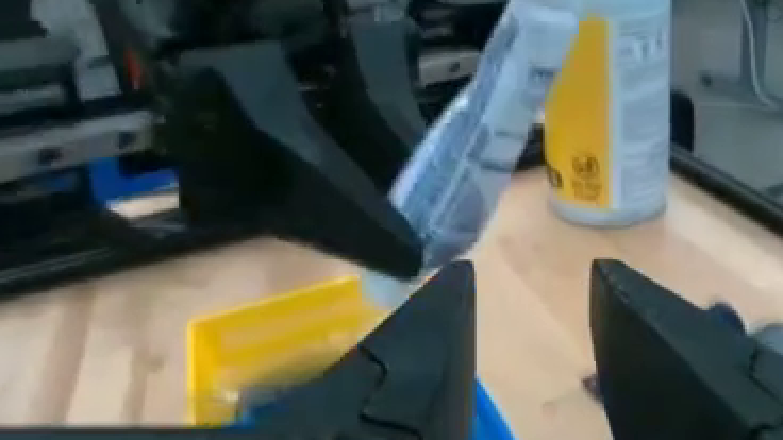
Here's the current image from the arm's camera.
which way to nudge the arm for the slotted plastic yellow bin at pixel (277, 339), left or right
left

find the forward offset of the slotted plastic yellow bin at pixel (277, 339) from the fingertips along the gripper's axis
28.4 centimetres

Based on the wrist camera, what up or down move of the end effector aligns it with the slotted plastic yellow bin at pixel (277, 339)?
down by 20.5 centimetres

